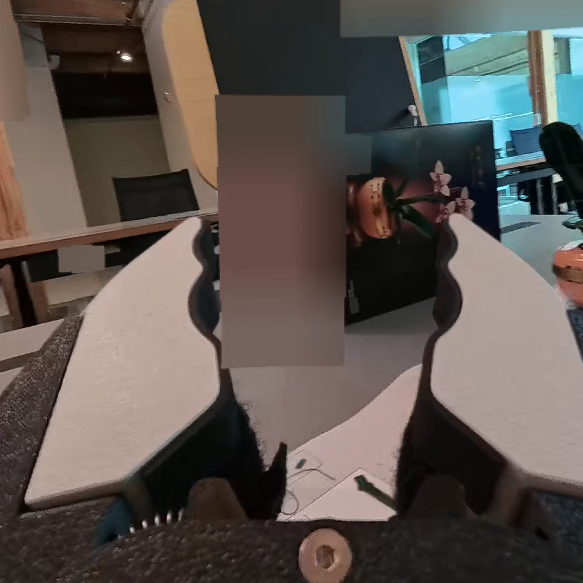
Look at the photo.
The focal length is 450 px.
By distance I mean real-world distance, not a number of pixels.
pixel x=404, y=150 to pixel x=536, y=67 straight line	5000 millimetres.
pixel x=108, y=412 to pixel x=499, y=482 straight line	60 millimetres.
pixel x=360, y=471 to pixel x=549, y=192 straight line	3747 millimetres.
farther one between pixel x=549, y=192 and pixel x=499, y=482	Pixel x=549, y=192.
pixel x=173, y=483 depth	71 millimetres.
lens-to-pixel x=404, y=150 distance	446 millimetres.
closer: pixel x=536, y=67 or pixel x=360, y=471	Pixel x=360, y=471.
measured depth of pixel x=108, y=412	75 millimetres.
